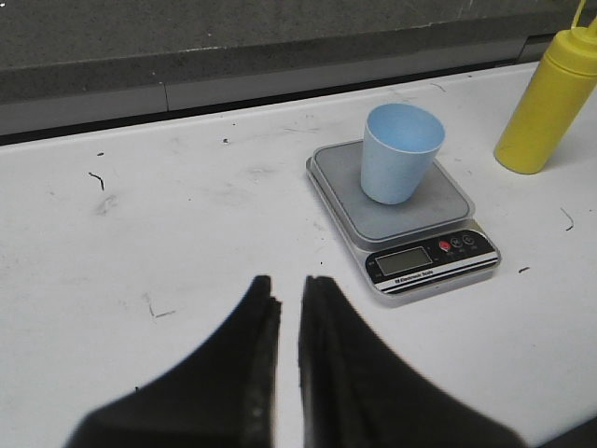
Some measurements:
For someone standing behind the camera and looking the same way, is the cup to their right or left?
Right.
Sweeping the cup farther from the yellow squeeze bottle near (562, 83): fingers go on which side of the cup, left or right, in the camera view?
Right.
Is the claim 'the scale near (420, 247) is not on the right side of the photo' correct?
No.
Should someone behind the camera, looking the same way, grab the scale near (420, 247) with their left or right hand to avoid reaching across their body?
Right.
